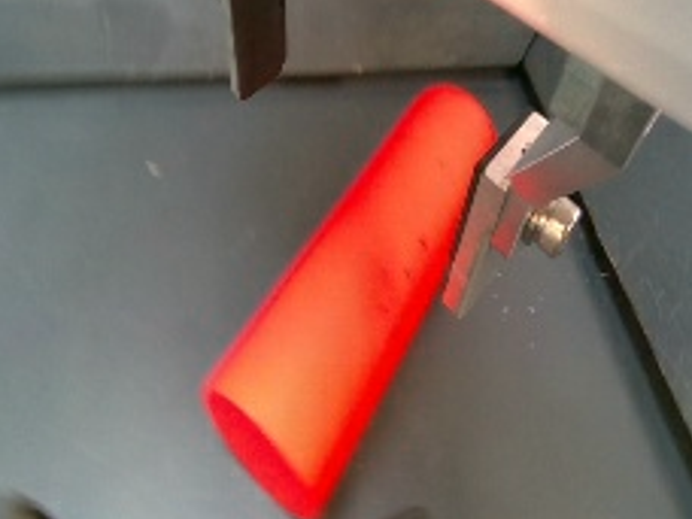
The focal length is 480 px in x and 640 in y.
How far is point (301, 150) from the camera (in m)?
0.269
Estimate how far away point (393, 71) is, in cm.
29.7
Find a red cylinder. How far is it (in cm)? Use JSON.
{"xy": [292, 396], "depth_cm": 14.9}
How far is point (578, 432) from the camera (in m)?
0.197
